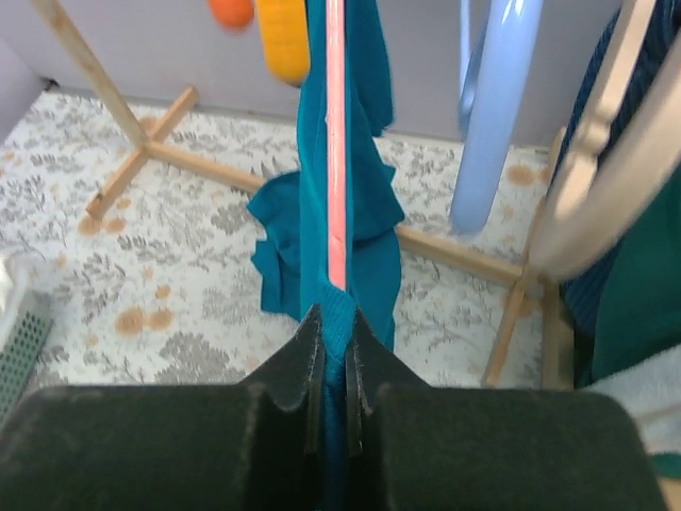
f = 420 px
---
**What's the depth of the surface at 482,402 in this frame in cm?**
3.4 cm

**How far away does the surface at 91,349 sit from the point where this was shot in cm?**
53.1 cm

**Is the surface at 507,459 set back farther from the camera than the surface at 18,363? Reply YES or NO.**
NO

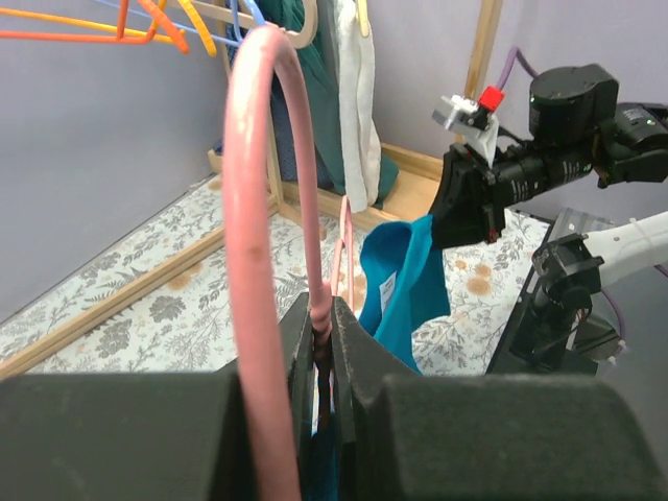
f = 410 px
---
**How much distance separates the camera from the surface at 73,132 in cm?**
70.1 cm

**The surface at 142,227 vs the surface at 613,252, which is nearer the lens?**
The surface at 613,252

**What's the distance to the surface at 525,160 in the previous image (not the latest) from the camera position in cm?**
62.0 cm

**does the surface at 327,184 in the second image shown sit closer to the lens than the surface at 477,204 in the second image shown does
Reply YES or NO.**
NO

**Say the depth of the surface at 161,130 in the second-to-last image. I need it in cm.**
67.1 cm

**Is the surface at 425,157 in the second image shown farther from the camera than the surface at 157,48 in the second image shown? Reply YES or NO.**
YES

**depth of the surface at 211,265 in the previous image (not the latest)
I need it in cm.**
57.4 cm

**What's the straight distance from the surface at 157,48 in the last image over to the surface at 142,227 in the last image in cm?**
35.1 cm

